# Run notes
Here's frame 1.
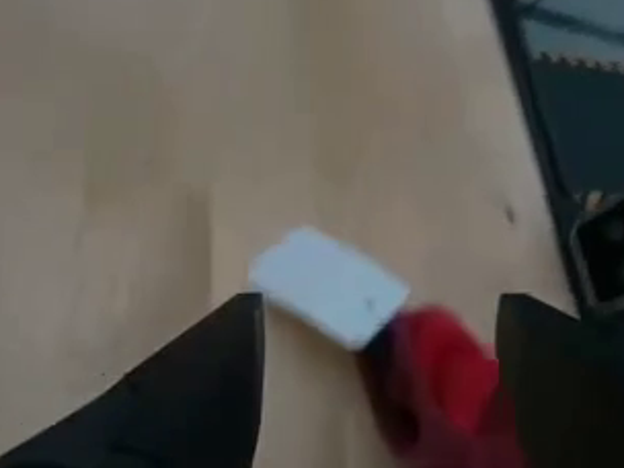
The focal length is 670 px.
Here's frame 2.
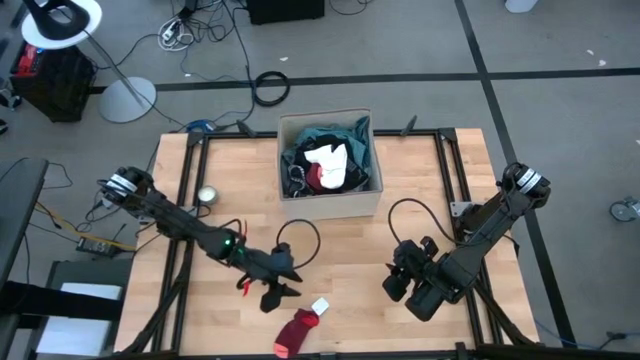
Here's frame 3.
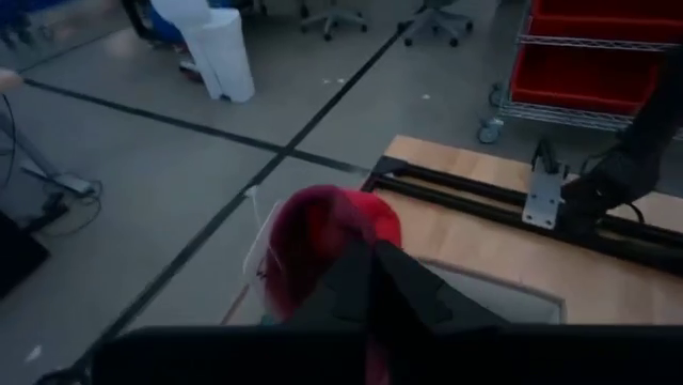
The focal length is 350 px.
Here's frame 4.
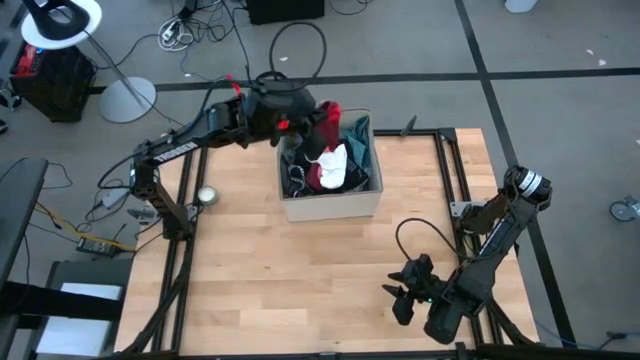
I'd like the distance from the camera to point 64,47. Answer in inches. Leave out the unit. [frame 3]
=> 153.1
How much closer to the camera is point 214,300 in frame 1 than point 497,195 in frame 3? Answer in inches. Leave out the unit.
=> 17.0
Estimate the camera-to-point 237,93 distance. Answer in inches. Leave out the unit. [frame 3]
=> 103.8
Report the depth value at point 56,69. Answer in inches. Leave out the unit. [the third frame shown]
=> 137.2
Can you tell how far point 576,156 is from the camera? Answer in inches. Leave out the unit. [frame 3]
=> 73.2
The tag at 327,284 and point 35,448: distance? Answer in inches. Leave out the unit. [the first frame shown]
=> 6.8
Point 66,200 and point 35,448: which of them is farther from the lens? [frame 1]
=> point 66,200
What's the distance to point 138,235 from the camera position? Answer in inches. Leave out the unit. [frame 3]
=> 70.5
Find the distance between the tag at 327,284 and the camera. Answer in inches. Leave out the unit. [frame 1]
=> 9.1
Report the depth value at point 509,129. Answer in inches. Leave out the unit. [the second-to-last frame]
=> 81.9
